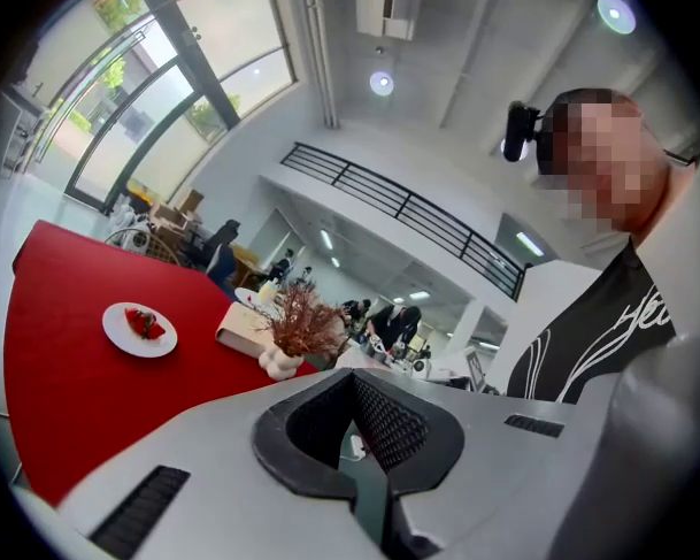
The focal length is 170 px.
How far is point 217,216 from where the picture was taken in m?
3.06

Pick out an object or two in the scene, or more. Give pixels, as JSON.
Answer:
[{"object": "plate", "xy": [138, 330]}]

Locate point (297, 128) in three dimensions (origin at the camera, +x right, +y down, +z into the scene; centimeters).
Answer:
(-127.9, -373.0, 337.3)

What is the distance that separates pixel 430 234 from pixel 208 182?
441.9cm

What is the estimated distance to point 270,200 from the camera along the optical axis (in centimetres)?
422.5

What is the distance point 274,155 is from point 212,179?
1603mm

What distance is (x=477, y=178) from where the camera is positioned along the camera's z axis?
3350 mm

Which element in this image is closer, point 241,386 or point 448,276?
point 241,386

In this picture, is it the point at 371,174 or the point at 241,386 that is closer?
the point at 241,386

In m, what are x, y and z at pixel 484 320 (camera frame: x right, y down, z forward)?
(3.217, 0.950, 3.505)

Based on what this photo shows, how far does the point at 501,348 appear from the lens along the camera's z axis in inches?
103.49

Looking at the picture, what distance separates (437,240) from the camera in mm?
3254

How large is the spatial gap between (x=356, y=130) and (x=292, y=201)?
2.69 m

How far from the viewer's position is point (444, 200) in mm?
3350

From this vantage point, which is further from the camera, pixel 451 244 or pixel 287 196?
pixel 287 196

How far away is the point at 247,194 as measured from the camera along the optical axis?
11.380 feet

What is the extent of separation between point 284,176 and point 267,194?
36.32 inches

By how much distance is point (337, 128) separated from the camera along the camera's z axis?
3.84 meters
